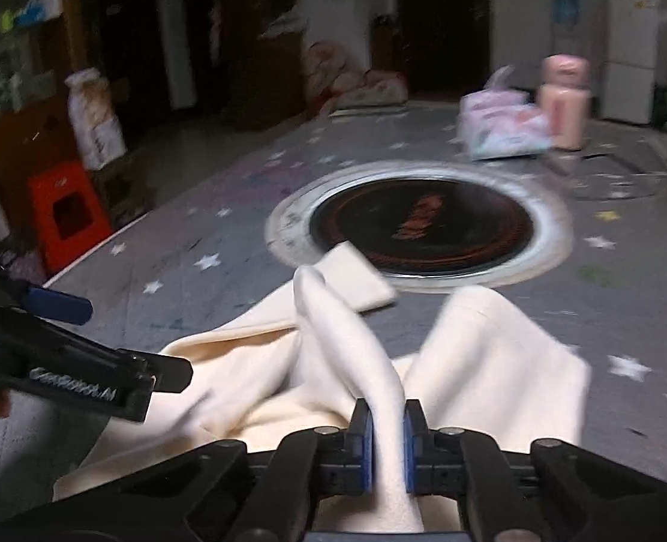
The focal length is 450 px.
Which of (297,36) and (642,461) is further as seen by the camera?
(297,36)

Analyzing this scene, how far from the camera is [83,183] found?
174.9 cm

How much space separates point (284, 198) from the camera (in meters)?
0.522

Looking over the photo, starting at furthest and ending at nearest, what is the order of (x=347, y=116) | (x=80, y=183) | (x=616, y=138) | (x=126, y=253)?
(x=80, y=183) → (x=347, y=116) → (x=616, y=138) → (x=126, y=253)

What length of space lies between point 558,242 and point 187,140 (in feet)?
13.034

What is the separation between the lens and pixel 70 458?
223 mm

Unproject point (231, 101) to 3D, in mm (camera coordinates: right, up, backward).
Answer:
(-935, 1512, -3716)

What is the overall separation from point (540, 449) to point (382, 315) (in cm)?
23.4

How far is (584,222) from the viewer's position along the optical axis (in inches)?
15.94

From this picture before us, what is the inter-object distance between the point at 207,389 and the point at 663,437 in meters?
0.268

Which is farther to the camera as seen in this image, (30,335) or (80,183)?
(80,183)

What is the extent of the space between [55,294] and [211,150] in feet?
11.089

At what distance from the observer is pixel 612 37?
10.101 ft

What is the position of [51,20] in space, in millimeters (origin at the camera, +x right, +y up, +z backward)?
(-1512, 1320, -1707)

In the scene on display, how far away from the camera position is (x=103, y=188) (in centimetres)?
193.6

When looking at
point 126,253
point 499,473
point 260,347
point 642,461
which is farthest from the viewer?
point 126,253

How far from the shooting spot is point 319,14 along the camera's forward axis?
3742 mm

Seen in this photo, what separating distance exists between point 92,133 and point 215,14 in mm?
2145

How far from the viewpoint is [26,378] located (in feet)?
0.420

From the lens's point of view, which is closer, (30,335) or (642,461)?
(30,335)

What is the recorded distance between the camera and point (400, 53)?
4.110 meters

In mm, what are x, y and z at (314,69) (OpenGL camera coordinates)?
(-224, 1920, -3954)

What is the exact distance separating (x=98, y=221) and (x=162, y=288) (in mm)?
1755
